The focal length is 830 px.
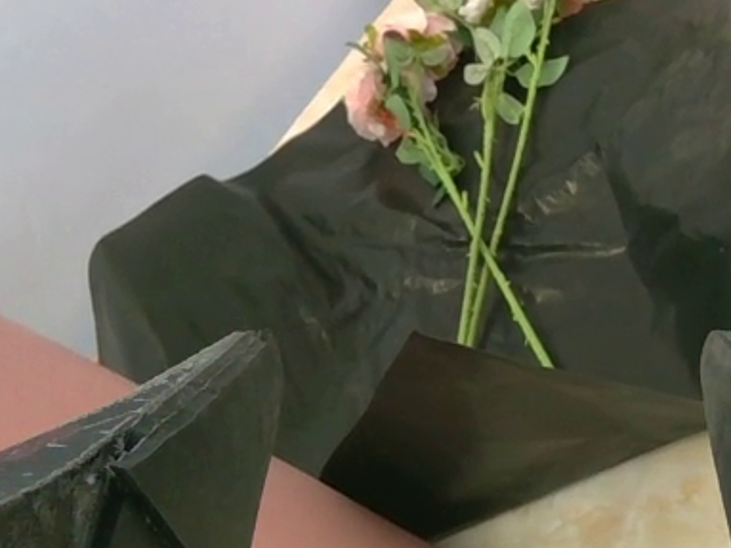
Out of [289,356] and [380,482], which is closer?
[380,482]

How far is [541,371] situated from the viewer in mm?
285

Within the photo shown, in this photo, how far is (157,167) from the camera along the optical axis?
0.870m

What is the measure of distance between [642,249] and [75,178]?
57.7cm

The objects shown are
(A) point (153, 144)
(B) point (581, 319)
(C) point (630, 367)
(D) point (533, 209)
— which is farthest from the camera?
(A) point (153, 144)

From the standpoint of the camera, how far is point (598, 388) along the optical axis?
29.4cm

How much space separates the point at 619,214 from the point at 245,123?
532 millimetres

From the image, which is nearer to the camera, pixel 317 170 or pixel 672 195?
pixel 672 195

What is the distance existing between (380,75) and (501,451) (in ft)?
1.405

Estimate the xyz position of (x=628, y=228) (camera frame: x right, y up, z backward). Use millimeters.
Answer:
(153, 26, -463)

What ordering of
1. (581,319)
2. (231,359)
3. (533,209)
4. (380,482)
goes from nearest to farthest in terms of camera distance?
(231,359) → (380,482) → (581,319) → (533,209)

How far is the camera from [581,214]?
501mm

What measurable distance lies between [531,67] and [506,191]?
12.6cm

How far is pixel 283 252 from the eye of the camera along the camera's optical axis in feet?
2.130

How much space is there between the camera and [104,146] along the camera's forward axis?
83.7 centimetres

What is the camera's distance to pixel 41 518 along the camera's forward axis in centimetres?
8.0

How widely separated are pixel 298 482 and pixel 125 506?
239 millimetres

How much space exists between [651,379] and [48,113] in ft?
2.048

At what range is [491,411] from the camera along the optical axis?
0.322 metres

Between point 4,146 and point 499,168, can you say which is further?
point 4,146

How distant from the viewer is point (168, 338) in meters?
0.586

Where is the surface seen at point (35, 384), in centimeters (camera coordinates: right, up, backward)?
(-9.0, -3.1, -25.0)

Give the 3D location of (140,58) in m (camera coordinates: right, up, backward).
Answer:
(-0.216, 0.212, -0.844)
